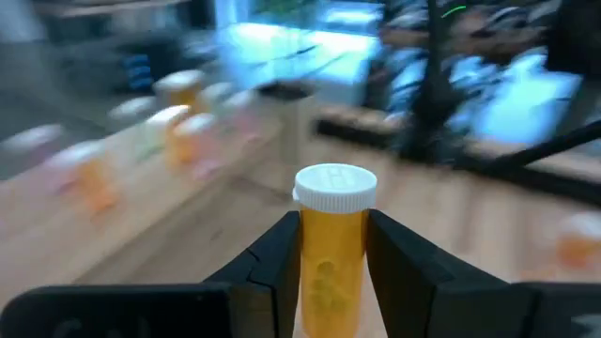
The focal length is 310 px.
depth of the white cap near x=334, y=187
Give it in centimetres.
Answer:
About 9.9 cm.
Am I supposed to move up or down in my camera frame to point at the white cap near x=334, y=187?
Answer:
Up.
